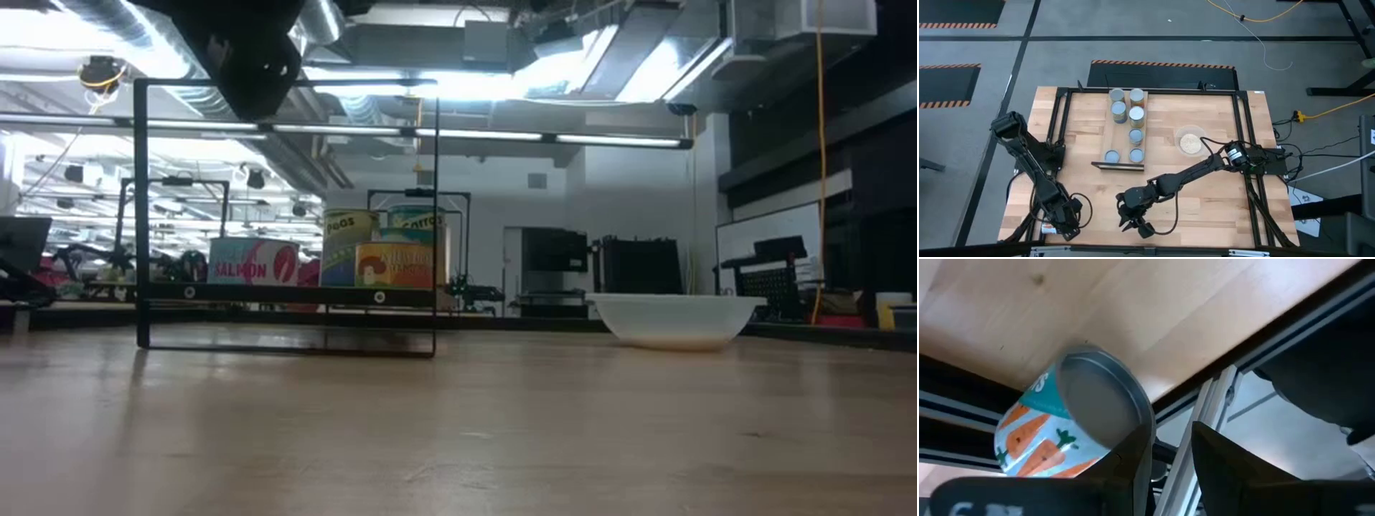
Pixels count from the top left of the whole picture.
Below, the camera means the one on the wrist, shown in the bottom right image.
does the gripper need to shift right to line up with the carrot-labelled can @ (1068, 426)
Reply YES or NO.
NO.
